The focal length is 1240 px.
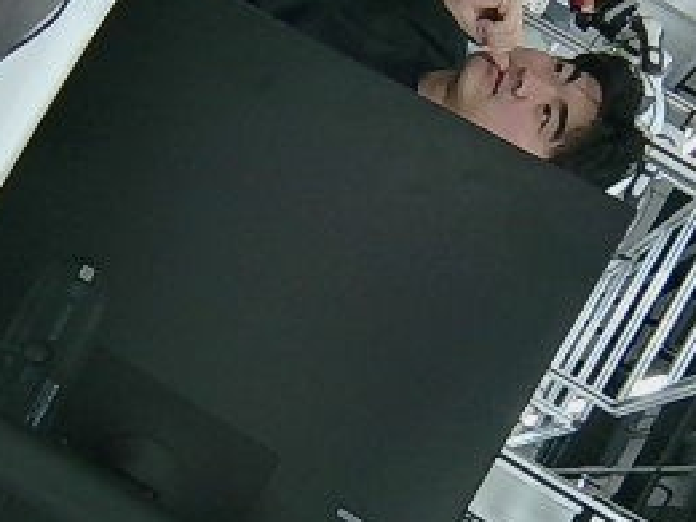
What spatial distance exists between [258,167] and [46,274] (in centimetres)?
13.4

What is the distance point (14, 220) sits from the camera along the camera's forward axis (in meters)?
0.705

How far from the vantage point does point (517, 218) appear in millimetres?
668

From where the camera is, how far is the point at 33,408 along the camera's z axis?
68.8 centimetres

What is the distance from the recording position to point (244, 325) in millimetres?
676

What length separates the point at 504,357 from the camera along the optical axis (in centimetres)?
65.9

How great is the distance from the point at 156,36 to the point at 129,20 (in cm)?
2.0

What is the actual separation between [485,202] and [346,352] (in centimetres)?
11.0

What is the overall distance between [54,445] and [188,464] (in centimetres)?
8.8

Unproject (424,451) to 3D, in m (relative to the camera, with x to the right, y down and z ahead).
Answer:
(0.040, 0.101, 0.656)

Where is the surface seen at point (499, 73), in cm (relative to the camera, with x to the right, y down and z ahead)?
(18.6, -23.0, 154.7)

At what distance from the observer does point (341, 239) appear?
0.678 meters

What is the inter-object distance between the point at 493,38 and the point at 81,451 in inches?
38.53

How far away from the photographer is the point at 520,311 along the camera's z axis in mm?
661

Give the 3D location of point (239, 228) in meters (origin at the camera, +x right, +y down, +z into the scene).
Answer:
(-0.060, -0.018, 0.686)

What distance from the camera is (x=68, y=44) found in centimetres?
97.2

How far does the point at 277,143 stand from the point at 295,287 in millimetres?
82

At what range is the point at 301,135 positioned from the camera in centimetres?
69.1
